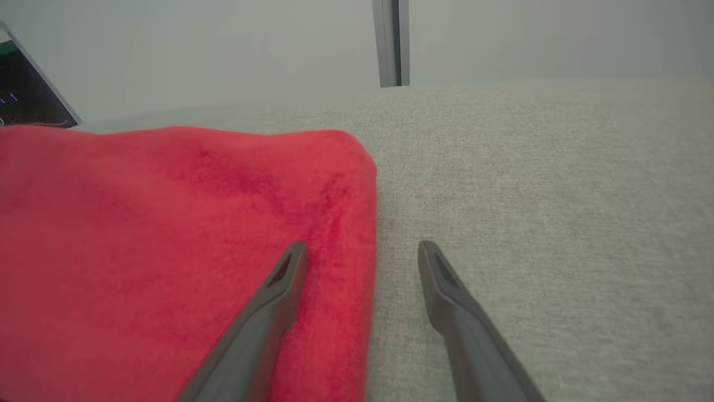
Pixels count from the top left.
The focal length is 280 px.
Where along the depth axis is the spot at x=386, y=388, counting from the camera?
3.5 in
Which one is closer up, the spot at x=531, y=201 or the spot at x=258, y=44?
the spot at x=531, y=201
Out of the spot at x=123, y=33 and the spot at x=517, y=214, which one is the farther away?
the spot at x=123, y=33
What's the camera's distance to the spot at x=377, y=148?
7.5 in
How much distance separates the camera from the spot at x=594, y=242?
4.5 in
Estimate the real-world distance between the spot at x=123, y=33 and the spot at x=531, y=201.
37.2 in
